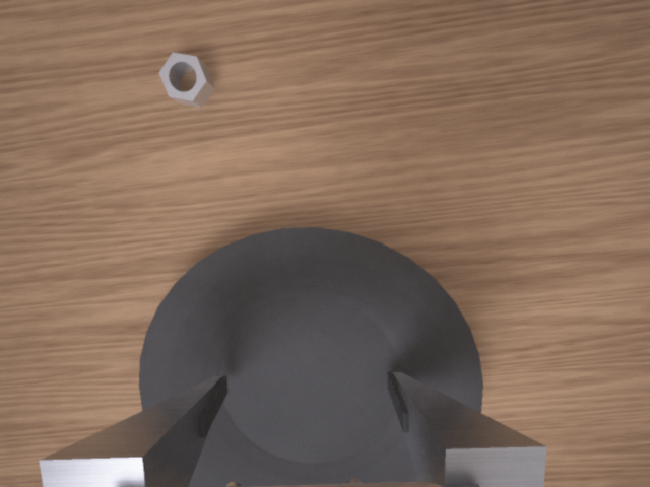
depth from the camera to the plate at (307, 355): ~161 mm
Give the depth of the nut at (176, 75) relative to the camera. ~140 mm
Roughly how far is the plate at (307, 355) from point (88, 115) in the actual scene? ~168 mm
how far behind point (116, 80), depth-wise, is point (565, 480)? ~28 mm
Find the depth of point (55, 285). ~164 mm
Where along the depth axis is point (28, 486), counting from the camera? ~187 mm
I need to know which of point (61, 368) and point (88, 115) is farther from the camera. point (61, 368)
